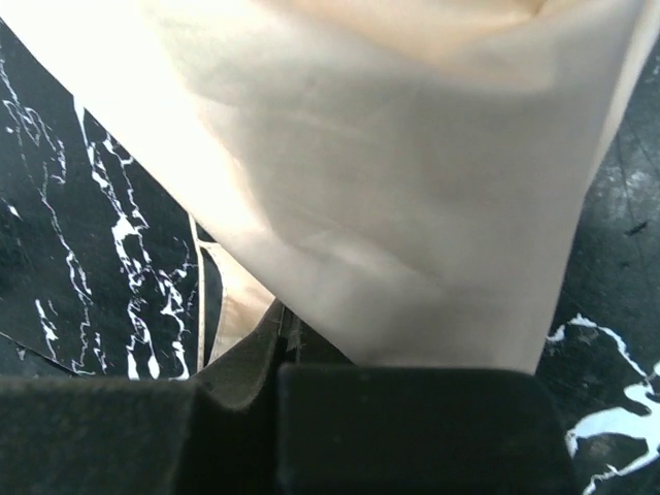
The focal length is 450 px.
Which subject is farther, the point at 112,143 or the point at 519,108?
the point at 112,143

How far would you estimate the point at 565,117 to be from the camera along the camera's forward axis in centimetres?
9.8

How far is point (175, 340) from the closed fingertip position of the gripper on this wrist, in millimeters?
75

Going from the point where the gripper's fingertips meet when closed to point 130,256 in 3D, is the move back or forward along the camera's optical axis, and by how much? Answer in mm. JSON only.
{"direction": "forward", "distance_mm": 34}

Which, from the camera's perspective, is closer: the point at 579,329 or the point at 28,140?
the point at 579,329

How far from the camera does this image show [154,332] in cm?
19.8

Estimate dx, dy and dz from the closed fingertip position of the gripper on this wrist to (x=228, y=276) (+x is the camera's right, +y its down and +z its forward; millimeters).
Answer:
(-24, -9, 12)

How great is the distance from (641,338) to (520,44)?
3.00 inches

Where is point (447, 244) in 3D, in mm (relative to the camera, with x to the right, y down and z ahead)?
(31, -1, 120)

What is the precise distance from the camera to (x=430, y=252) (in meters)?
0.12

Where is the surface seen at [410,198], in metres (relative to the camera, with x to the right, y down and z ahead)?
(0.021, -0.013, 0.119)

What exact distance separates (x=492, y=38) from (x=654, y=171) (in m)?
0.04

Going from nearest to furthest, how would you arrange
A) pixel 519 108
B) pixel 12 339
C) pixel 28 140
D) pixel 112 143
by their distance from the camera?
pixel 519 108 → pixel 112 143 → pixel 28 140 → pixel 12 339

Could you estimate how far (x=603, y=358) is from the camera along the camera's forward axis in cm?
11.7

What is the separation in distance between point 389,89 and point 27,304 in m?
0.23

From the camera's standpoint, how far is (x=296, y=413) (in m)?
0.03

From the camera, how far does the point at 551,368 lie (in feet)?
0.41

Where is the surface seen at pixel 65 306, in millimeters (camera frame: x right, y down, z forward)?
(-135, 30, 222)

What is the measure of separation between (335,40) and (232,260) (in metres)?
0.08

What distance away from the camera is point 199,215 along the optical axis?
0.15 metres

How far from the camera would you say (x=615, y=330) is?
0.370ft

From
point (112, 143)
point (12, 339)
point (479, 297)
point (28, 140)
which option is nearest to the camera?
point (479, 297)

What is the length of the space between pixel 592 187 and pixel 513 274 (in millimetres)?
28

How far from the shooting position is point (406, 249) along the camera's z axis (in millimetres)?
124

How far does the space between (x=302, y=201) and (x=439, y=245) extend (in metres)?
0.04

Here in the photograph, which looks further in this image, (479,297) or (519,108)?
(479,297)

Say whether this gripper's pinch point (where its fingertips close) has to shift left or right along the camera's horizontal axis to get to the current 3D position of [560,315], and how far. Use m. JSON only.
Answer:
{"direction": "right", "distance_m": 0.073}
